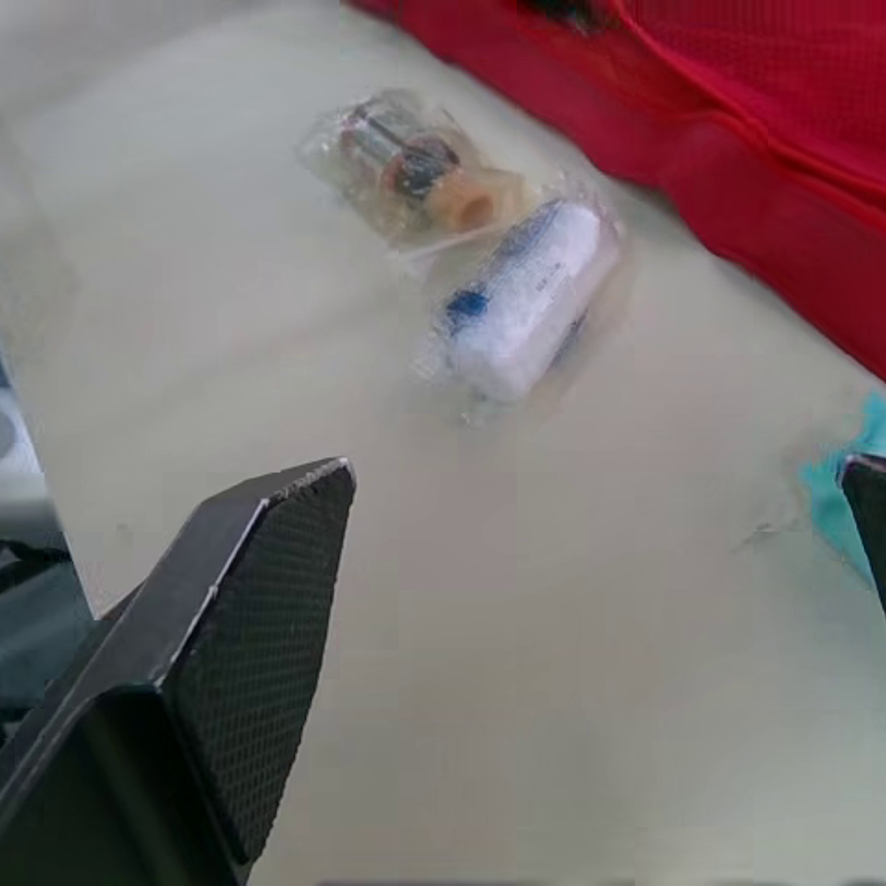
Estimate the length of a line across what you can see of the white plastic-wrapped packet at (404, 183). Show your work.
True size ≈ 4.5 cm
Endpoints: (369, 224), (456, 124)
Size in the image = sqrt((456 - 369)^2 + (224 - 124)^2) = 133 px
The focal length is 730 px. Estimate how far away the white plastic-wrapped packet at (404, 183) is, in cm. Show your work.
Distance from the camera = focal length * true size / size in the image = 730 * 4.5 / 133 = 24.7 cm
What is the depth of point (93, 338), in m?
0.24
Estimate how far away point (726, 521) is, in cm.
19.2
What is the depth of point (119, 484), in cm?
20.9
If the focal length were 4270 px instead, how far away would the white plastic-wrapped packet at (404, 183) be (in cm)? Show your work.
Distance from the camera = focal length * true size / size in the image = 4270 * 4.5 / 133 = 144.5 cm
